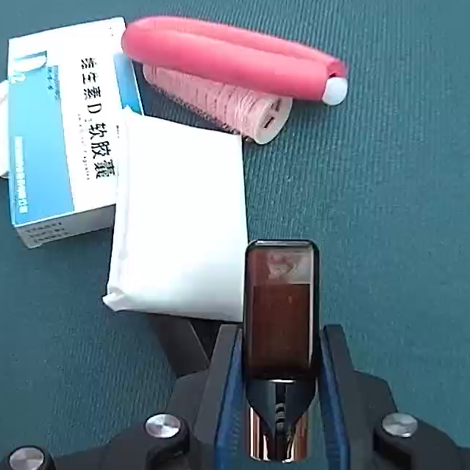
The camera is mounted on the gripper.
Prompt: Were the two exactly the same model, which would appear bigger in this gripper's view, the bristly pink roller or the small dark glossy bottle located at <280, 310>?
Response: The small dark glossy bottle.

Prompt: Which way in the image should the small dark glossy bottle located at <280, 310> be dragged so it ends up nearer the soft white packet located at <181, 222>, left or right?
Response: Left.

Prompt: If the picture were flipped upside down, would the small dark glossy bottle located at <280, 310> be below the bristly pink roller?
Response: No.

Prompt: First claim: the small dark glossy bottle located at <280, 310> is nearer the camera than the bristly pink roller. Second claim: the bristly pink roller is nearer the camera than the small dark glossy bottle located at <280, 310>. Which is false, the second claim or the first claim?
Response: The second claim.

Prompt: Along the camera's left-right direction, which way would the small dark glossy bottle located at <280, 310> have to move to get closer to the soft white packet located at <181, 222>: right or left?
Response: Left.

